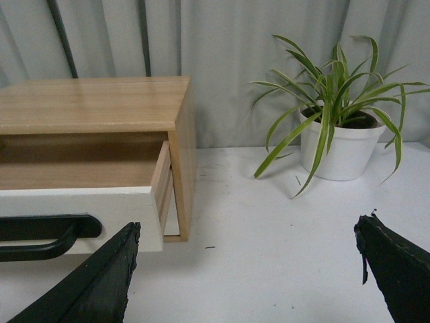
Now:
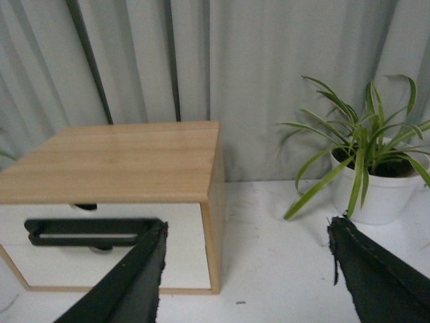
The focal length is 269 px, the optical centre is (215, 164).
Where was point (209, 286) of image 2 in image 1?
[178, 232]
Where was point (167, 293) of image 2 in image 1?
hidden
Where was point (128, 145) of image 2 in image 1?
[94, 92]
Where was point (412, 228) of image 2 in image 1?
[374, 183]
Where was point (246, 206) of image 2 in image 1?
[217, 168]
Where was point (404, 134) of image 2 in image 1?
[367, 92]
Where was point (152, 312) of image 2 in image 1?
on the gripper
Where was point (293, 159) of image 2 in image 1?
[263, 123]
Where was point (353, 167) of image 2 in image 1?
[319, 121]
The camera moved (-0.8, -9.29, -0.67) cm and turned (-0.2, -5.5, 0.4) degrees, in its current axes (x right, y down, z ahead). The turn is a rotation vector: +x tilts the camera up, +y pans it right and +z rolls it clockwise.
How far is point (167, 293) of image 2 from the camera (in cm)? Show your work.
In image 1: hidden, so can't triangulate
Depth by eye ~ 45.1 cm
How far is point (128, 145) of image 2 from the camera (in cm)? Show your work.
In image 1: (94, 92)
Lens distortion: small
Without the rotation = (94, 92) rotated by (0.2, 5.5, -0.4) degrees = (123, 94)
Disparity in y = 94 - 145 = -51 px
Pixels from centre = 94 - 164 = -70 px
Depth = (focal length * move down - pixels from centre * move ahead) / disparity = (269 * (-9.29) - (-70) * (-0.67)) / (-51) = (-2499.01 - 46.9) / (-51) = -2545.91 / (-51) = 49.9 cm
